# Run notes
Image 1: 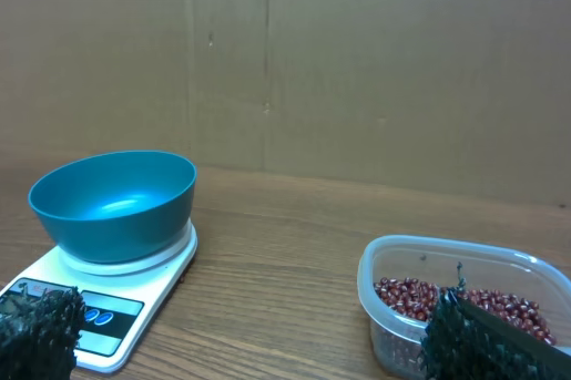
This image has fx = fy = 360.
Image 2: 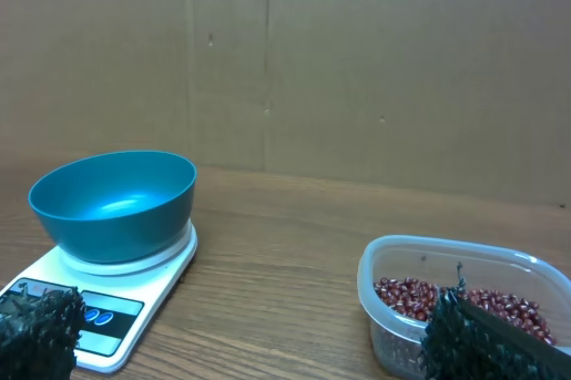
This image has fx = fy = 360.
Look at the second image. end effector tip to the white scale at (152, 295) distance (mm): 272
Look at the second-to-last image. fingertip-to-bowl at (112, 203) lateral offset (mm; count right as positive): -184
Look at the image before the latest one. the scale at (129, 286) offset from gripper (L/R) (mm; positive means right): -126
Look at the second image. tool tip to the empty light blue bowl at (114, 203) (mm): 396
